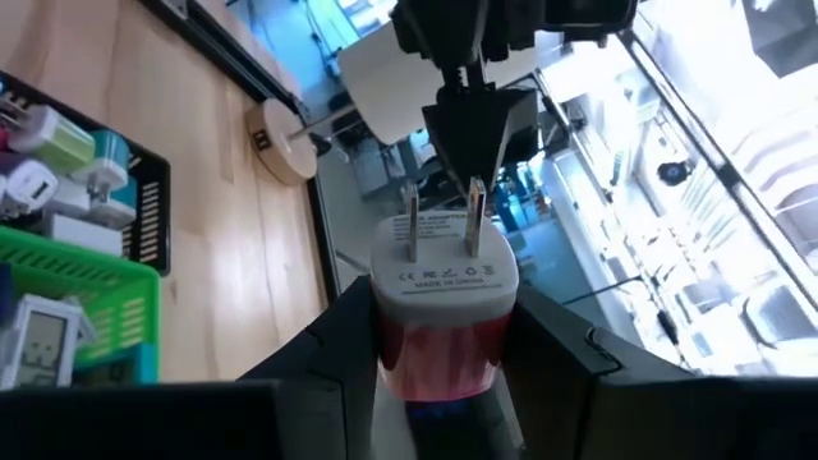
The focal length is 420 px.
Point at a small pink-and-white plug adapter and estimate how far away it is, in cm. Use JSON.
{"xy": [440, 300], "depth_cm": 7.9}
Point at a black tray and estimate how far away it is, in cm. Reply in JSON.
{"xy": [156, 211], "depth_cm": 33.8}
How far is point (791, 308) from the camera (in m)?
3.174
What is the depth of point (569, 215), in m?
4.186
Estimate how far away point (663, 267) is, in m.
3.989
